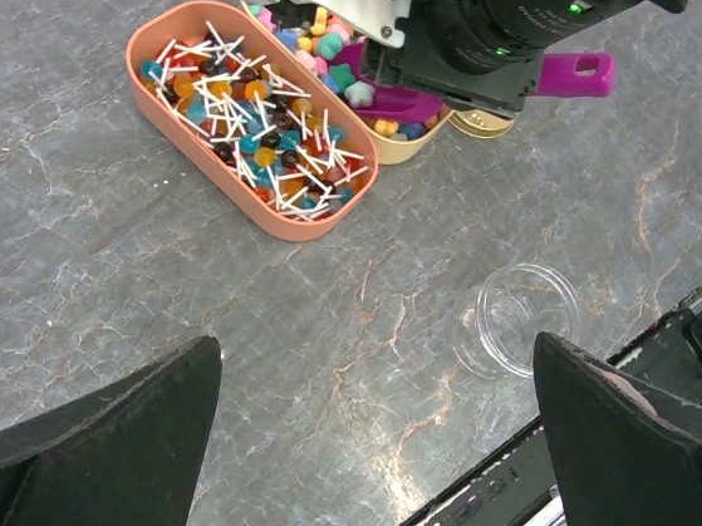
Can you tell how far the candies at [324, 39] is from the camera in cm? Just the number.
44.2
How far does the spot at [19, 10] sit from the spot at [38, 38] in cm? Just the number.
2.6
Report the depth value at the spot at [594, 219]. [cm] Just the number.
49.5
What's the range from the camera to the spot at [38, 38] in cm? Just the number.
40.7
Camera distance of the spot at [594, 334] in cm? Just the number.
45.4
How far from the camera would you say the spot at [55, 78] is in cm? Just the number.
40.1
Estimate depth: the spot at [379, 367]. [cm] Just the number.
39.5
Give the depth of the spot at [53, 416] relative to the camera. [cm] Just the number.
9.3
